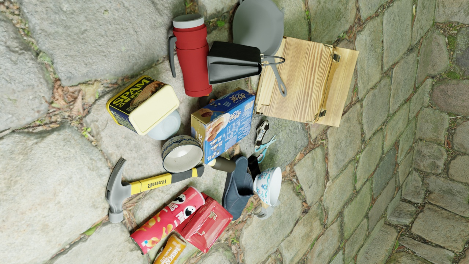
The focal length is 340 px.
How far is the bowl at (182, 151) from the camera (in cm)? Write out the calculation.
Endpoints: (161, 153), (203, 153)
True span ≈ 11.5 cm
Span in the image = 203 − 161 = 42 px
Depth = focal length × true span / span in the image = 340 × 11.5 / 42 = 93.1 cm
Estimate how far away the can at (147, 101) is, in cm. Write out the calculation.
Endpoints: (117, 124), (170, 85)
True span ≈ 15.7 cm
Span in the image = √((170 − 117)² + (124 − 85)²) = 66 px
Depth = focal length × true span / span in the image = 340 × 15.7 / 66 = 80.9 cm
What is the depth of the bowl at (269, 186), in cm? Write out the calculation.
Endpoints: (270, 167), (270, 206)
True span ≈ 14.1 cm
Span in the image = 206 − 167 = 39 px
Depth = focal length × true span / span in the image = 340 × 14.1 / 39 = 122.9 cm
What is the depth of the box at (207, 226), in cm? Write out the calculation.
Endpoints: (219, 203), (190, 243)
True span ≈ 16.3 cm
Span in the image = √((219 − 190)² + (243 − 203)²) = 49 px
Depth = focal length × true span / span in the image = 340 × 16.3 / 49 = 113.1 cm
